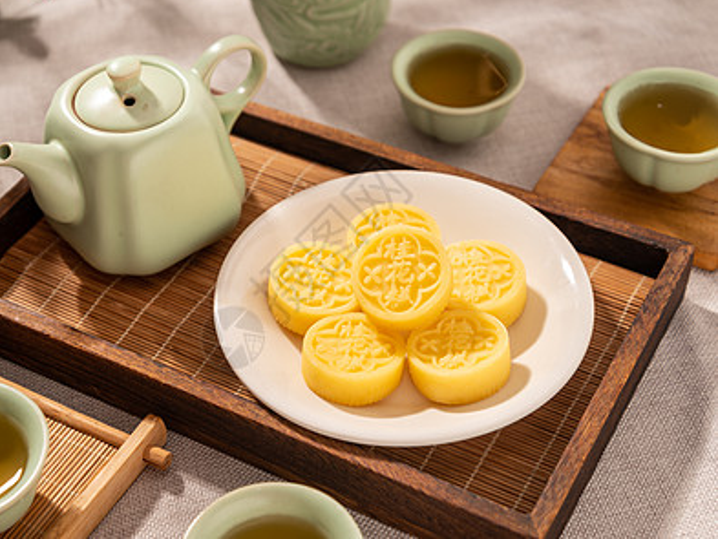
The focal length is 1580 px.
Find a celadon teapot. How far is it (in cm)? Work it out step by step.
Position in the image: (139, 159)
Edge pixels: (55, 229), (263, 57)
Apparent span = sqrt((263 - 55)^2 + (229 - 57)^2) = 270 px
True span ≈ 13.3 cm
Distance = focal length * true span / apparent span = 1580 * 13.3 / 270 = 77.8 cm
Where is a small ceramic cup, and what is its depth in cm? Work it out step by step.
Position in the image: (452, 114)
Edge pixels: (397, 86), (523, 84)
Apparent span = sqrt((523 - 397)^2 + (86 - 84)^2) = 126 px
True span ≈ 7.2 cm
Distance = focal length * true span / apparent span = 1580 * 7.2 / 126 = 90.3 cm
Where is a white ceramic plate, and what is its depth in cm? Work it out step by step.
Position in the image: (404, 406)
Edge pixels: (214, 311), (591, 304)
Apparent span = sqrt((591 - 214)^2 + (311 - 304)^2) = 377 px
True span ≈ 18.5 cm
Distance = focal length * true span / apparent span = 1580 * 18.5 / 377 = 77.5 cm
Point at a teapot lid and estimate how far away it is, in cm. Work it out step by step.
Position in the image: (128, 95)
Edge pixels: (73, 105), (183, 88)
Apparent span = sqrt((183 - 73)^2 + (105 - 88)^2) = 111 px
True span ≈ 5.4 cm
Distance = focal length * true span / apparent span = 1580 * 5.4 / 111 = 76.9 cm
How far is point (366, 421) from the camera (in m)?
0.73
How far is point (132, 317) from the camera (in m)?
0.80
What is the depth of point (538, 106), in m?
0.98
